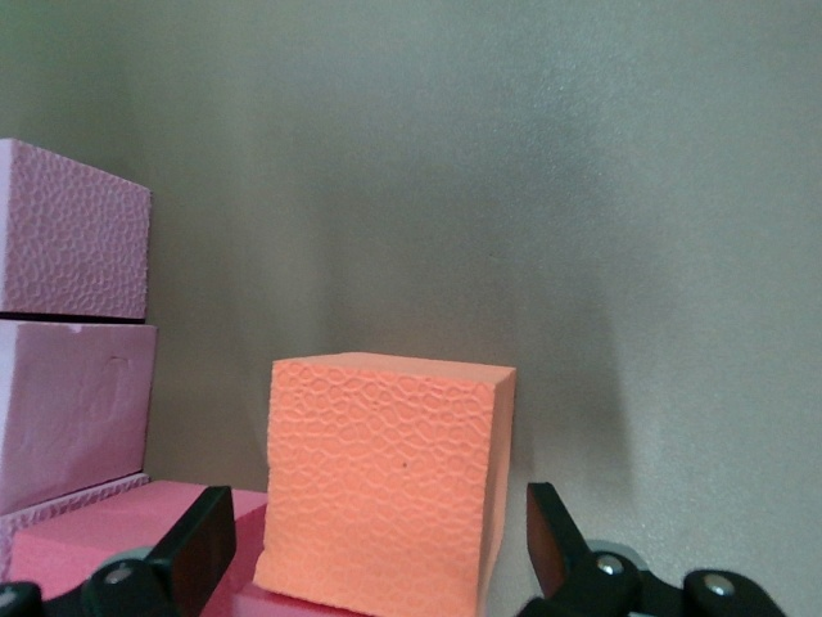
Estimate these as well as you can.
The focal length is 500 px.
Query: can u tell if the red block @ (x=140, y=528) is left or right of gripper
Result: Left.
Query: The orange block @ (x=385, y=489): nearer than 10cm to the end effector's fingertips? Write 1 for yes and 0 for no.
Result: 1
